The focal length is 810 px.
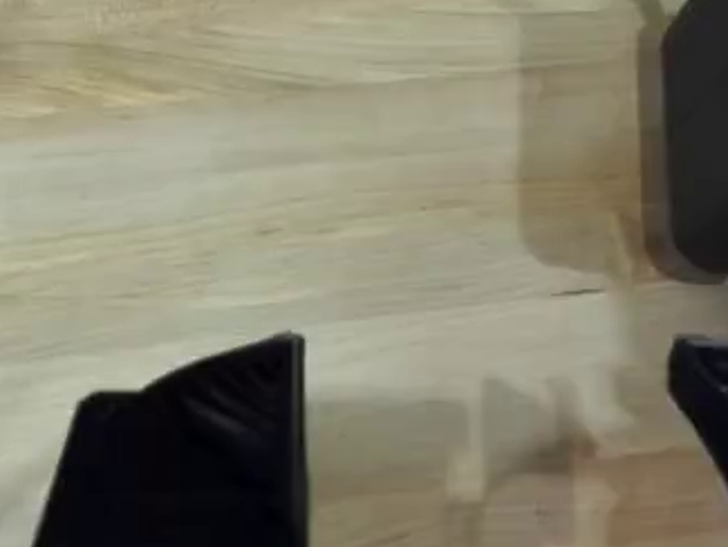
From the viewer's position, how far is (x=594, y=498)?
435 mm

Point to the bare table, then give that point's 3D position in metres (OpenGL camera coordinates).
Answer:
(164, 227), at (-0.110, 0.025, -0.446)

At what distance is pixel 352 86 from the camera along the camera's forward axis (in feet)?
1.592

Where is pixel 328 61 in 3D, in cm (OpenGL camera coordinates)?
(-2.2, 12.5, -48.8)

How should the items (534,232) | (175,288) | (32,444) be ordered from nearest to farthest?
(32,444) → (175,288) → (534,232)

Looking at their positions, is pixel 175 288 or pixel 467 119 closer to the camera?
pixel 175 288

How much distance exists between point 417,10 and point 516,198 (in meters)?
0.132

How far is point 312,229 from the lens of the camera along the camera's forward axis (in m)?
0.457

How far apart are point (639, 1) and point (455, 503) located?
330mm

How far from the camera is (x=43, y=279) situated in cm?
42.9

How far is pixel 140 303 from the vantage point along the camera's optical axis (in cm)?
43.2

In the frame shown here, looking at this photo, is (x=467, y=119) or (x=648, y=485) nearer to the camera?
(x=648, y=485)

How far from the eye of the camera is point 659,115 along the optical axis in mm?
506

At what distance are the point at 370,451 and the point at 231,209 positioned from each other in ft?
0.503

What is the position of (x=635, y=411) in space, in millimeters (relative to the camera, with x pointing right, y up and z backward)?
(147, -75, -451)

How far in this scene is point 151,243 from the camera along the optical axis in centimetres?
44.2

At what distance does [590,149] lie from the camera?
1.619 feet

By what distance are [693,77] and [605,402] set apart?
174 mm
